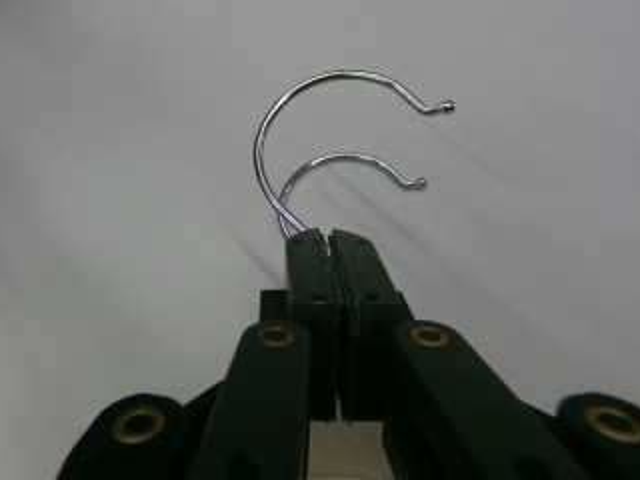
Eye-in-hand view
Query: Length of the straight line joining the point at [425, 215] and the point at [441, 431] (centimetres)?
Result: 10.3
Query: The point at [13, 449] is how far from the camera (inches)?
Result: 4.8
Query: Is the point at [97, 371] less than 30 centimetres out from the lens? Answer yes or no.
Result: Yes
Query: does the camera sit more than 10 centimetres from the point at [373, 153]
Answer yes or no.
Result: Yes
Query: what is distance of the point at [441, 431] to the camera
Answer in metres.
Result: 0.054
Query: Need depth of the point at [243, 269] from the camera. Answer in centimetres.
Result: 14.4
